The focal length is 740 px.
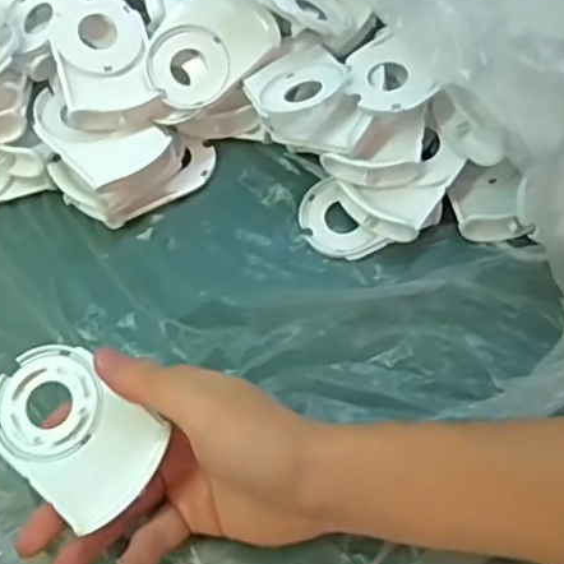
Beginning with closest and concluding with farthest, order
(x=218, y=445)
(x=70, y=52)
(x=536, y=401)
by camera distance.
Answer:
(x=218, y=445), (x=536, y=401), (x=70, y=52)

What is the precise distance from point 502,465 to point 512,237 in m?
0.15

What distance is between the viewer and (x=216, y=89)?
44.2 centimetres

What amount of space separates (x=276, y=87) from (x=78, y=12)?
0.425ft

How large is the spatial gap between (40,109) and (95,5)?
0.07 metres

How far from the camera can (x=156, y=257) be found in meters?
0.45

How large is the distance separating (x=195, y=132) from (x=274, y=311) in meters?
0.14

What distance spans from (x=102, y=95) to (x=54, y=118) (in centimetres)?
3.5

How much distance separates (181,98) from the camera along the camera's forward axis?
0.44m

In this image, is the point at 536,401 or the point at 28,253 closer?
the point at 536,401

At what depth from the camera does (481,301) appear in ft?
1.37

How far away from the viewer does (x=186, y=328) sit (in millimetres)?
428

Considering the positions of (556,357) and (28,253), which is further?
(28,253)

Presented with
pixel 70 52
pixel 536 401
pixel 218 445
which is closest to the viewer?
pixel 218 445

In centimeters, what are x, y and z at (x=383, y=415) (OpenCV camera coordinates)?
(5.4, 6.9, 40.5)

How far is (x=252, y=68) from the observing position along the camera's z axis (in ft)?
1.45

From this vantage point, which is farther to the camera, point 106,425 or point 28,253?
point 28,253

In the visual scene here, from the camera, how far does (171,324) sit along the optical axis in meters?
0.43

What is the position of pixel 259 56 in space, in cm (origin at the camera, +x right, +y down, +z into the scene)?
(-1.4, -14.0, 44.3)

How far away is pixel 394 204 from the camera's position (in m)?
0.43

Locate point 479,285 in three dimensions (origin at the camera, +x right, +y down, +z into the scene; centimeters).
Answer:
(10.8, 0.1, 40.8)

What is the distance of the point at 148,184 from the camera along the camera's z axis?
45.3 centimetres

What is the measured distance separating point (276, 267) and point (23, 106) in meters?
0.18
